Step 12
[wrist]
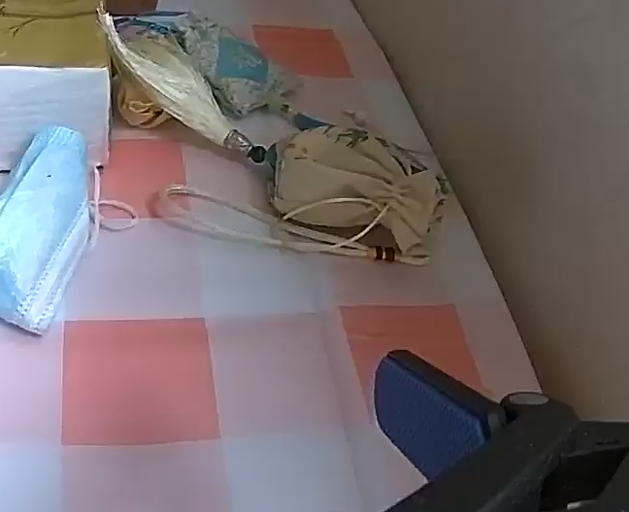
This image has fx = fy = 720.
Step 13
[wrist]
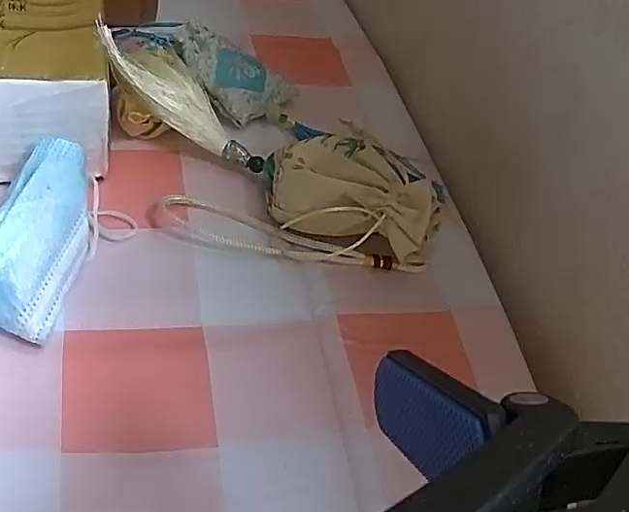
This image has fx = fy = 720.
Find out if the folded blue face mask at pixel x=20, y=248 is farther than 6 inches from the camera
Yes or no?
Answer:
yes
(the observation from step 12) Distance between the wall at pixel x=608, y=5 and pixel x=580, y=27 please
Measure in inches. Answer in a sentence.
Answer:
The wall at pixel x=608, y=5 and pixel x=580, y=27 sit about 0.8 inches from each other.
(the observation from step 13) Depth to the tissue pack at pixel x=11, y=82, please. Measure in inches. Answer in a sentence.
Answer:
The depth at the tissue pack at pixel x=11, y=82 is 11.1 inches.
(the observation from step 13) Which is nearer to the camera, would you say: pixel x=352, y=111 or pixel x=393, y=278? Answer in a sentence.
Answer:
Between pixel x=352, y=111 and pixel x=393, y=278, the one that comes first in depth is pixel x=393, y=278.
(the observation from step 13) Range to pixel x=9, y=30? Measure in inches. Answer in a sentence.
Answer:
Pixel x=9, y=30 is at a depth of 12.0 inches.
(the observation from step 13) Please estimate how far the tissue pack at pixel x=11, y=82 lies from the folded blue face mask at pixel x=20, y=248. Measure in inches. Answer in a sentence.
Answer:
The distance separating the tissue pack at pixel x=11, y=82 and the folded blue face mask at pixel x=20, y=248 is roughly 3.0 inches.
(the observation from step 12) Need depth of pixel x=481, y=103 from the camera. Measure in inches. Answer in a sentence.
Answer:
Pixel x=481, y=103 appears at a camera distance of 14.3 inches.
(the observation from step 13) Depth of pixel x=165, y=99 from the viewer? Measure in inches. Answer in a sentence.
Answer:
The estimated depth of pixel x=165, y=99 from the camera is 13.2 inches.
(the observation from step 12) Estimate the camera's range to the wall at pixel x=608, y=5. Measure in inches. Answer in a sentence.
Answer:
Measured from the camera, the wall at pixel x=608, y=5 is 10.4 inches away.
